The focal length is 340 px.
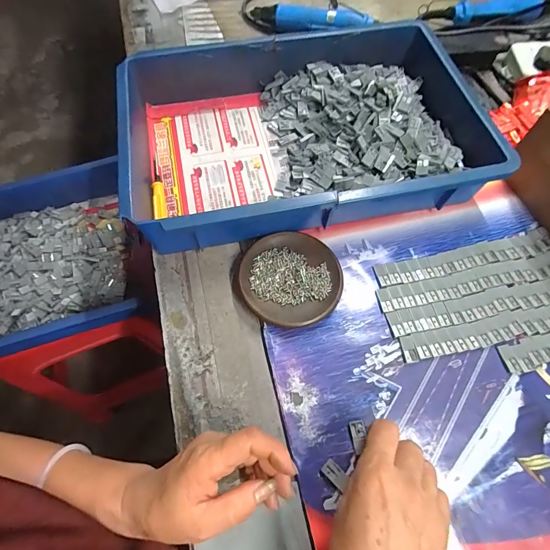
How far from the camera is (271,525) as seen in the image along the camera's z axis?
0.292m

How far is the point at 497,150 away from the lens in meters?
0.392

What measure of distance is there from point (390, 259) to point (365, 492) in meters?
0.251

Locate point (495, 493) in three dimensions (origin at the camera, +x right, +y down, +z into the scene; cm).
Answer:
(19.7, 19.5, 30.7)

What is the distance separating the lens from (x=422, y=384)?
347 mm

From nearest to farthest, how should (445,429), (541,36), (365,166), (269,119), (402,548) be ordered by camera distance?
(402,548) < (445,429) < (365,166) < (269,119) < (541,36)

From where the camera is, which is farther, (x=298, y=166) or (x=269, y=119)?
(x=269, y=119)

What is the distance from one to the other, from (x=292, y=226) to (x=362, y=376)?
0.596 feet

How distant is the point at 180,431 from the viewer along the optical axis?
0.326 meters

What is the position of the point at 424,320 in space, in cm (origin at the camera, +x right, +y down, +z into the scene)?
(16.3, 5.0, 37.4)

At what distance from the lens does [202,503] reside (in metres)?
0.251

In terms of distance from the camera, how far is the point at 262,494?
0.263 m

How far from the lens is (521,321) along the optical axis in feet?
1.235

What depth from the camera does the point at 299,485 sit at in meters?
0.305

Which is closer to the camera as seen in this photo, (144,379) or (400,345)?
(400,345)

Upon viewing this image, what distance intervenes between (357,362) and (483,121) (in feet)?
1.053

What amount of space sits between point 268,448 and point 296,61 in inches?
19.79

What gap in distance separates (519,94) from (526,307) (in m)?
0.332

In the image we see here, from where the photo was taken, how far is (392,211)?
1.380ft

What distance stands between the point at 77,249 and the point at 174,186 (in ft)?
0.812

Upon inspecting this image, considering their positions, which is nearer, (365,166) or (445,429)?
(445,429)

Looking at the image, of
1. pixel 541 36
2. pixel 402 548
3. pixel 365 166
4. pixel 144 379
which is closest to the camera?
pixel 402 548

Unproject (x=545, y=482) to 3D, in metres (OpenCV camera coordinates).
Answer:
(0.245, 0.188, 0.311)
